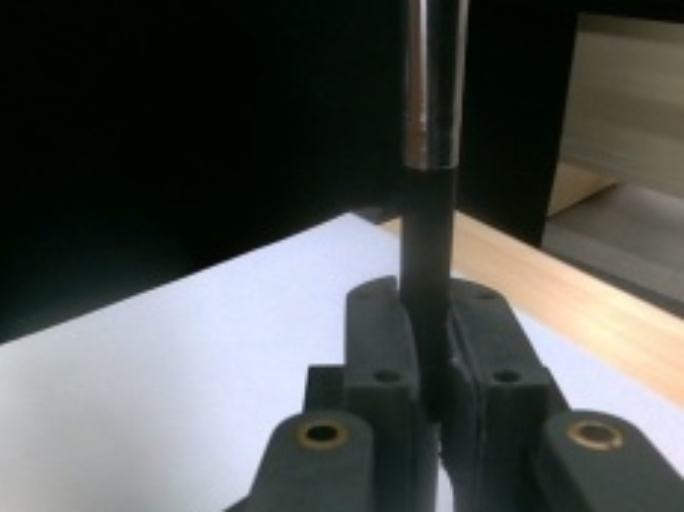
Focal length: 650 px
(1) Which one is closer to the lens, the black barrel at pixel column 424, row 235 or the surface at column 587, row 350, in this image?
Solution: the black barrel at pixel column 424, row 235
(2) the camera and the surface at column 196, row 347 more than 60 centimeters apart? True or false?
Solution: false
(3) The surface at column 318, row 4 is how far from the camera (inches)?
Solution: 33.8 inches
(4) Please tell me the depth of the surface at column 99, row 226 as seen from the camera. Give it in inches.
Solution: 31.4 inches
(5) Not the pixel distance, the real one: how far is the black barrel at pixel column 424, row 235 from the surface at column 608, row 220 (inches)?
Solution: 77.6 inches
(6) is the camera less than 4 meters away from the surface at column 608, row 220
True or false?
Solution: true
